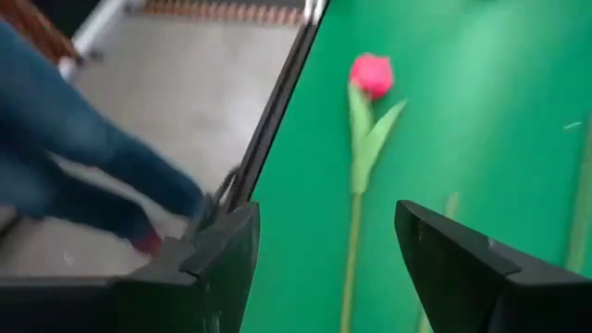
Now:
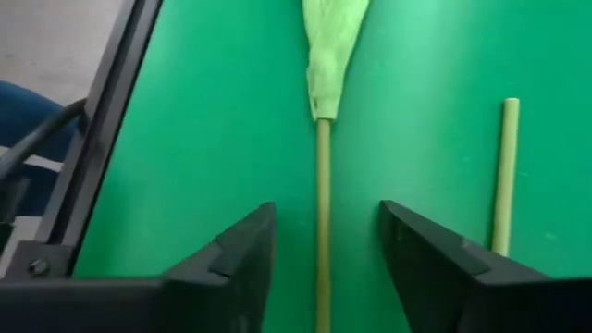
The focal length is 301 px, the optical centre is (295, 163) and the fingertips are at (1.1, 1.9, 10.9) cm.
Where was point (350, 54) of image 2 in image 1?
[375, 159]
